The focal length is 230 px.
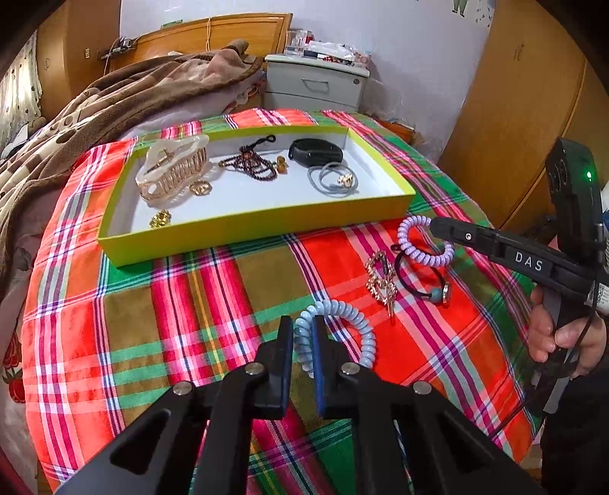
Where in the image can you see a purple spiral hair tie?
(423,261)

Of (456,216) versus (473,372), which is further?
(456,216)

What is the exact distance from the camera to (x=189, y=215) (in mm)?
186

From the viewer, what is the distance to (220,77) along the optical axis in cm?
57.7

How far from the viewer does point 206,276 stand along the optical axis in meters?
0.156

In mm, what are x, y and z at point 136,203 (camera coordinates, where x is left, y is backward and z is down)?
(167, -189, -59)

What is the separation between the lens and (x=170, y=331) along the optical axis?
0.427ft

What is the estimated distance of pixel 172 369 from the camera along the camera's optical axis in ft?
0.382

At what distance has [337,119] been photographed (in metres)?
0.370

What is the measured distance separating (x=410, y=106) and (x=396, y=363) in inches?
55.66

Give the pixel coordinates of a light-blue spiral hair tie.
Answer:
(365, 343)

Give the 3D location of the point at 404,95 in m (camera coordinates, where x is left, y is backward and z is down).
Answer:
(-0.583, -0.976, -0.934)

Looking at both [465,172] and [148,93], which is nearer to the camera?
[148,93]

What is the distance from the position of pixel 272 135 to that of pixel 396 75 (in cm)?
121.8

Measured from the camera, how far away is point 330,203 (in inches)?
6.77

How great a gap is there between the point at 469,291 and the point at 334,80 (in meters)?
0.875

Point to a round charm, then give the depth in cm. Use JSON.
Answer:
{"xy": [442, 295], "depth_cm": 16.7}

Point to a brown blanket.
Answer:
(95, 114)

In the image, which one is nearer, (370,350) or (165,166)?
(370,350)

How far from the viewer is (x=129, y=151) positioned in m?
0.241

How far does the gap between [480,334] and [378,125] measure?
424mm

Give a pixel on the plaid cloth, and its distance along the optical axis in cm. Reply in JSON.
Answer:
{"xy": [190, 324], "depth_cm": 13.6}

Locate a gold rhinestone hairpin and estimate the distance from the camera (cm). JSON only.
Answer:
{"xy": [381, 282], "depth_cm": 17.5}
